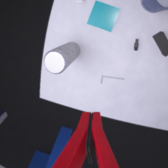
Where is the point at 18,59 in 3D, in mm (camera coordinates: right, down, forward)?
(-734, -272, 1296)

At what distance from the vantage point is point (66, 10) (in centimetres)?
32.6

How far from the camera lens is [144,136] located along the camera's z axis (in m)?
1.449

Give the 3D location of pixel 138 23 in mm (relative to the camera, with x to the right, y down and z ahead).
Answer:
(143, -172, 304)

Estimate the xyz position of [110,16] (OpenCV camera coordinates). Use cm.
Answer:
(6.4, -18.3, 30.7)

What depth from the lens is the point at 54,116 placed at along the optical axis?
1.541 m

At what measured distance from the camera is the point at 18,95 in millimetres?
1515

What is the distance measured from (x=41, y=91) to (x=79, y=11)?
0.301m

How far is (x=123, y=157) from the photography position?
171.7cm

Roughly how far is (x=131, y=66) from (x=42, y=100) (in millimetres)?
1299

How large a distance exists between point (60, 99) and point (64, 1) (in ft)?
1.062

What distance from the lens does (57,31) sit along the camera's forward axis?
0.358 metres

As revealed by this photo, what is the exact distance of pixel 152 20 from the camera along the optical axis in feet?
0.955

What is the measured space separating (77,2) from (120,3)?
118 millimetres

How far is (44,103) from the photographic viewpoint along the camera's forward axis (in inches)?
58.38

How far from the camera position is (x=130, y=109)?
42.6 cm
